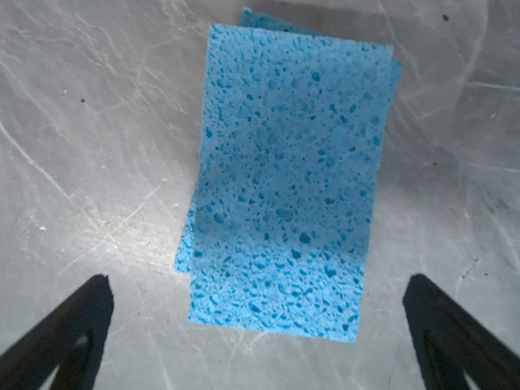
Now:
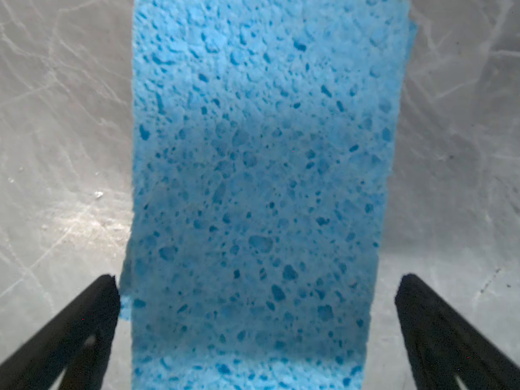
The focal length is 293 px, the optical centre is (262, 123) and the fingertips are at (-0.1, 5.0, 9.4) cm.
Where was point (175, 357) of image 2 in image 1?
[220, 295]
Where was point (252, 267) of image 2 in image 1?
[278, 232]
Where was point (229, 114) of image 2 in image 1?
[266, 122]
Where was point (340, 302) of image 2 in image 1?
[341, 263]
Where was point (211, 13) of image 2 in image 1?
[257, 55]
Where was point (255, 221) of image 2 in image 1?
[281, 198]
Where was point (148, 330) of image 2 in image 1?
[202, 274]
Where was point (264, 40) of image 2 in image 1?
[291, 73]
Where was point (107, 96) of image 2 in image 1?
[175, 107]
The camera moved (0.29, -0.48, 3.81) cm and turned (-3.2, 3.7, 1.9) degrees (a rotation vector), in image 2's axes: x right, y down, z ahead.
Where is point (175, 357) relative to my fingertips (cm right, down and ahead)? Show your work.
Same point in image 1: (220, 295)
Lens distortion: small
With the camera's turn undone = (220, 295) rotated by (3.2, -3.7, -1.9) degrees = (207, 277)
Shift in y = 277 − 357 = -80 px
Pixels from centre = 277 − 123 = 154 px
Depth = (focal length × move down − pixels from centre × move ahead) / shift = (293 × (-0.48) − 154 × 3.81) / (-80) = (-140.64 − 586.74) / (-80) = -727.38 / (-80) = 9.1 cm
Right of the camera ≈ -2.7 cm
Down from the camera ≈ 6.8 cm
From the fingertips = (right, down, depth) − fingertips = (-2.7, 6.8, 9.1) − (-0.1, 5.0, 9.4) = (-2.6, 1.8, -0.3) cm
Would the fingertips close on that exact spot? maybe
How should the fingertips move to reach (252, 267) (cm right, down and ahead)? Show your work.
Same point in image 1: (278, 232)
Lens distortion: small
With the camera's turn undone = (278, 232) rotated by (3.2, -3.7, -1.9) degrees = (262, 213)
Shift in y = 213 − 267 = -54 px
Pixels from centre = 213 − 123 = 90 px
Depth = (focal length × move down − pixels from centre × move ahead) / shift = (293 × (-0.48) − 90 × 3.81) / (-54) = (-140.64 − 342.9) / (-54) = -483.54 / (-54) = 9.0 cm
Right of the camera ≈ -0.3 cm
Down from the camera ≈ 4.1 cm
From the fingertips = (right, down, depth) − fingertips = (-0.3, 4.1, 9.0) − (-0.1, 5.0, 9.4) = (-0.2, -0.9, -0.4) cm
Would the fingertips close on that exact spot? maybe
